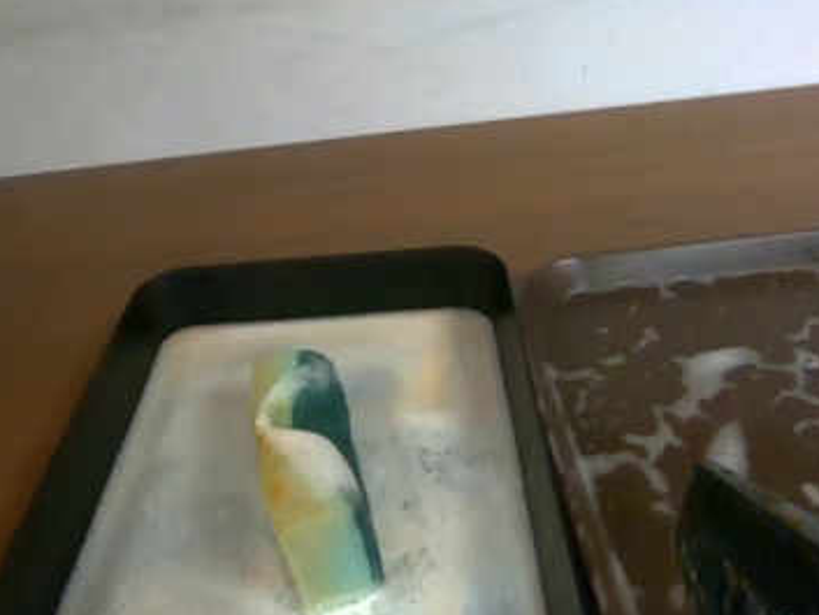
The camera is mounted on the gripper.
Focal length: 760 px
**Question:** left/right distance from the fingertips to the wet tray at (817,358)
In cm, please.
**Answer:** Right by 22.2 centimeters

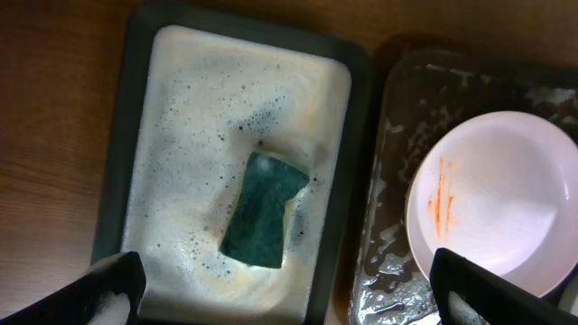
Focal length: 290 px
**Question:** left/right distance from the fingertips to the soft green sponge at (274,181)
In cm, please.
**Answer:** Left by 1.2 centimeters

